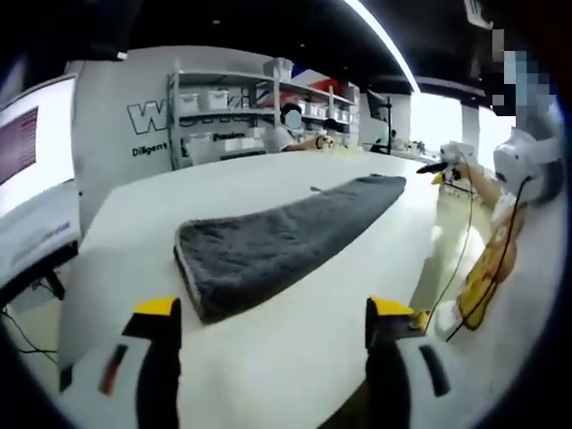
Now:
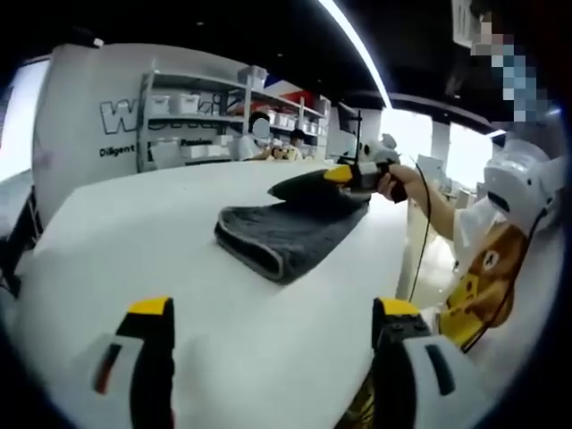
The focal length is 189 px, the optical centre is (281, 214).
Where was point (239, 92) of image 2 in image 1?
[267, 84]
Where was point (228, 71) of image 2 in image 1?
[253, 65]
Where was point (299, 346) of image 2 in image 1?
[334, 320]
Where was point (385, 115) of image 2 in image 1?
[414, 100]
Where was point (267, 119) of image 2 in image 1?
[298, 110]
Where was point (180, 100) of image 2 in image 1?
[208, 97]
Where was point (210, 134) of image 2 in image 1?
[242, 127]
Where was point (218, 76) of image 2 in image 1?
[244, 71]
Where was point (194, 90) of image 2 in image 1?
[221, 86]
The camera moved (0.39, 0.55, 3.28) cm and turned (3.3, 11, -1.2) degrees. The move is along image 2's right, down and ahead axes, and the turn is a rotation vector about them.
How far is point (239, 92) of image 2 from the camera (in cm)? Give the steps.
In image 1: (267, 84)
Lens distortion: too large to triangulate
Depth ≈ 263.9 cm
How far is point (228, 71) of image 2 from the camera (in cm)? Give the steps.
In image 1: (253, 65)
Lens distortion: too large to triangulate
Depth ≈ 259.3 cm
